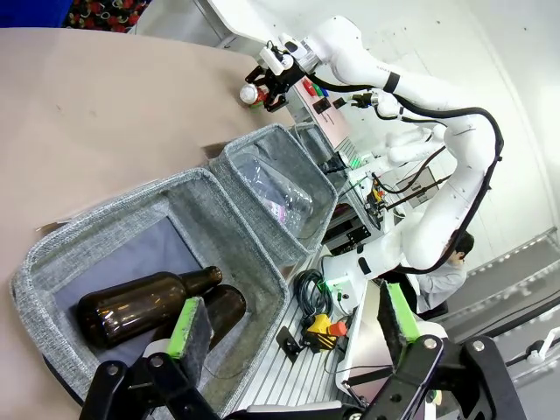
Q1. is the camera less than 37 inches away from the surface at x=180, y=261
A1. yes

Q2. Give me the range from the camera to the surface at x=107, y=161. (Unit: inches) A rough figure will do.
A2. 15 inches

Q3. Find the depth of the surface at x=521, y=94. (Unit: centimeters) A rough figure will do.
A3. 268 centimeters

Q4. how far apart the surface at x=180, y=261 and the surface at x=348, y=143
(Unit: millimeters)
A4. 2620 millimeters

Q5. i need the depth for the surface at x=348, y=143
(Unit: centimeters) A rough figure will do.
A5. 281 centimeters

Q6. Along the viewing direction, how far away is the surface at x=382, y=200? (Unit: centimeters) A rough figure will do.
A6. 248 centimeters

